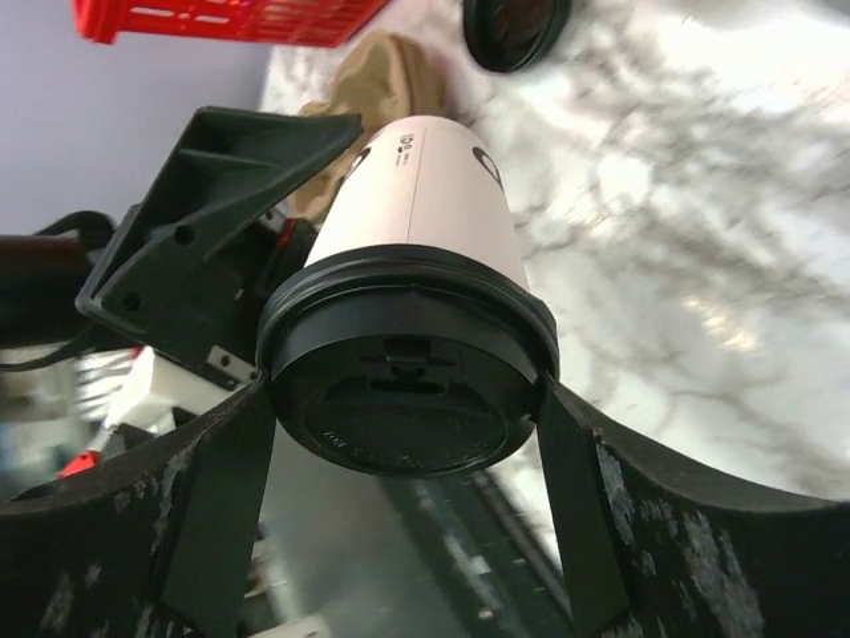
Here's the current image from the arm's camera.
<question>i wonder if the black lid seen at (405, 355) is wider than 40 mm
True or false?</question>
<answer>true</answer>
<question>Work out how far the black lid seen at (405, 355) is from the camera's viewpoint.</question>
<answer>121 mm</answer>
